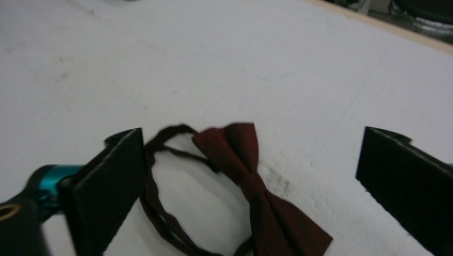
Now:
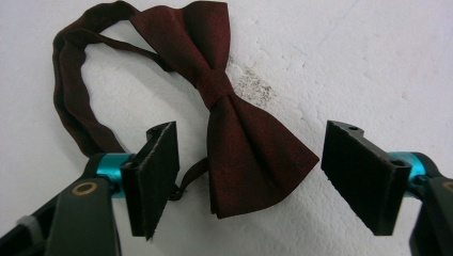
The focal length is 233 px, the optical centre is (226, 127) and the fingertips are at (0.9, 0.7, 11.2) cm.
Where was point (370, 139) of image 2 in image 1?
[369, 220]
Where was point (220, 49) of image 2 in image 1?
[253, 157]
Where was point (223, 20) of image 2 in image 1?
[253, 136]
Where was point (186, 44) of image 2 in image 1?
[230, 154]
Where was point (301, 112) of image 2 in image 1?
[314, 200]
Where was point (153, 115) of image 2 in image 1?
[205, 205]
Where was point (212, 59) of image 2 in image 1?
[249, 165]
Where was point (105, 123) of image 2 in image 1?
[170, 212]
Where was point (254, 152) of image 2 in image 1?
[285, 235]
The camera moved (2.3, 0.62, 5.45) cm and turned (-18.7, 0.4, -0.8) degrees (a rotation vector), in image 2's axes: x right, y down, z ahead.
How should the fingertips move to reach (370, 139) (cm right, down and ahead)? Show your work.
In image 1: (369, 220)
Lens distortion: small
With the camera's turn undone = (369, 220) rotated by (18.7, -0.4, 0.8) degrees = (356, 141)
Parallax in x = 356 - 370 = -14 px
Pixels from centre = 356 - 226 = 130 px
Depth = (focal length * move right - pixels from centre * move ahead) / parallax = (233 * 2.3 - 130 * 5.45) / (-14) = (535.9 - 708.5) / (-14) = -172.6 / (-14) = 12.3 cm
Right of the camera = (x - centre x) * depth / focal length = (370 - 226) * 12.3 / 233 = 7.6 cm
Down from the camera = (y - centre y) * depth / focal length = (139 - 127) * 12.3 / 233 = 0.6 cm
From the fingertips = (right, down, depth) - fingertips = (7.6, 0.6, 12.3) - (0.9, 0.7, 11.2) = (6.7, -0.1, 1.1) cm
Between the fingers? no
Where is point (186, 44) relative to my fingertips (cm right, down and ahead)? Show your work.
In image 1: (230, 154)
Lens distortion: small
With the camera's turn undone = (230, 154) rotated by (18.7, -0.4, 0.8) degrees = (229, 77)
Parallax in x = 229 - 186 = 43 px
Pixels from centre = 229 - 226 = 3 px
Depth = (focal length * move right - pixels from centre * move ahead) / parallax = (233 * 2.3 - 3 * 5.45) / 43 = (535.9 - 16.35) / 43 = 519.55 / 43 = 12.1 cm
Right of the camera = (x - centre x) * depth / focal length = (186 - 226) * 12.1 / 233 = -2.1 cm
Down from the camera = (y - centre y) * depth / focal length = (44 - 127) * 12.1 / 233 = -4.3 cm
From the fingertips = (right, down, depth) - fingertips = (-2.1, -4.3, 12.1) - (0.9, 0.7, 11.2) = (-3.0, -5.0, 0.9) cm
Between the fingers? no
